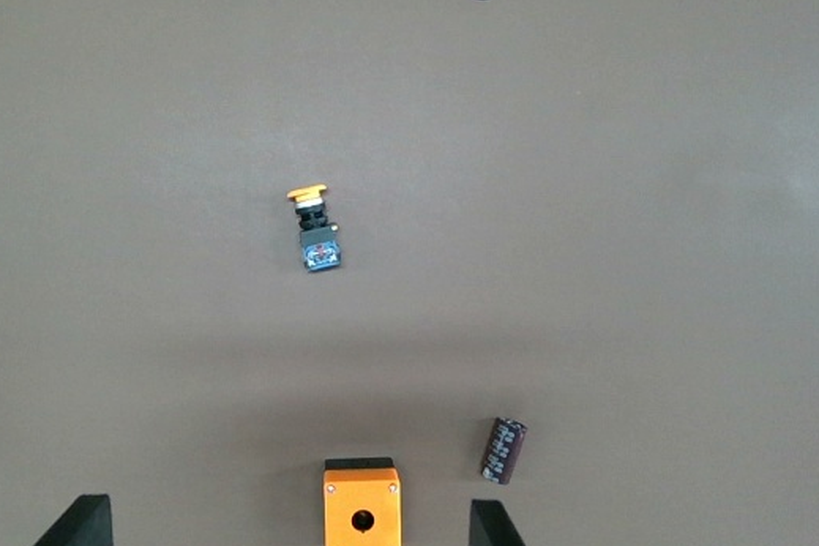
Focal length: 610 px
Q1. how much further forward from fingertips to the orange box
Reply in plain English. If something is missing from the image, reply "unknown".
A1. The orange box: 401 millimetres.

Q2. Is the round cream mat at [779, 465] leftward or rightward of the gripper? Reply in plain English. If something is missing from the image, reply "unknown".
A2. unknown

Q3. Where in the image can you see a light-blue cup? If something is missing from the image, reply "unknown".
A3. unknown

